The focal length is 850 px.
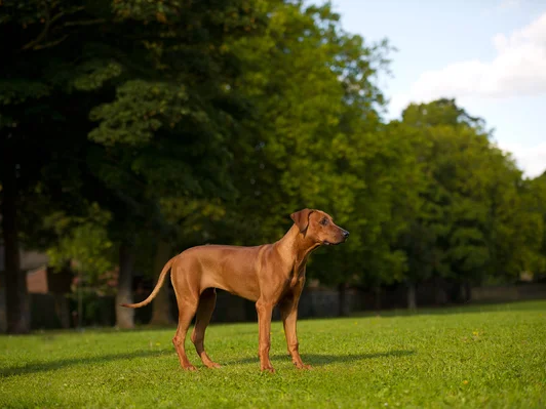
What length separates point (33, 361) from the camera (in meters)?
14.1

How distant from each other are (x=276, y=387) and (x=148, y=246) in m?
33.3

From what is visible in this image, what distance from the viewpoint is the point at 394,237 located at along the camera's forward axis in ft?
160

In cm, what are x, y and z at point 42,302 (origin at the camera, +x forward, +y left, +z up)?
(4081, 1109, -474)

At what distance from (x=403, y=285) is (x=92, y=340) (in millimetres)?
52035

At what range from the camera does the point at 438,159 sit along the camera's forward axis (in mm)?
62432

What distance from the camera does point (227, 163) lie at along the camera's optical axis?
29077mm

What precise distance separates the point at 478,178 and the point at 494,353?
53323mm

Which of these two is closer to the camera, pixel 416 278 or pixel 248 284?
pixel 248 284

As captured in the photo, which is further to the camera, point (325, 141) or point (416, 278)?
point (416, 278)

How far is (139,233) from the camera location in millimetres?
34063

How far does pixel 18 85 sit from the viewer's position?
23978 mm

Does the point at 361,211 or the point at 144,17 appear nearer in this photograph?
the point at 144,17

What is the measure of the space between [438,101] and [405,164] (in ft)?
95.4

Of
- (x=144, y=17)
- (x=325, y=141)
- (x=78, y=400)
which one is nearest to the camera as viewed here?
(x=78, y=400)

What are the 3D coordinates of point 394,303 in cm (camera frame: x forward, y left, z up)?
(7100, -1013, -829)

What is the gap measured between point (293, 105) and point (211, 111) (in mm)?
11481

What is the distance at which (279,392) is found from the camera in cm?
854

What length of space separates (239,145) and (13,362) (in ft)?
70.9

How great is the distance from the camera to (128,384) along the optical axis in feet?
32.1

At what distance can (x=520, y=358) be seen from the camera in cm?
1066

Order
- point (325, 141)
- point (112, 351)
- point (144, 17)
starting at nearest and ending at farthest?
point (112, 351)
point (144, 17)
point (325, 141)

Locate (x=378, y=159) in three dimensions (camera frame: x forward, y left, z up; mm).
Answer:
(44351, -5475, 2351)
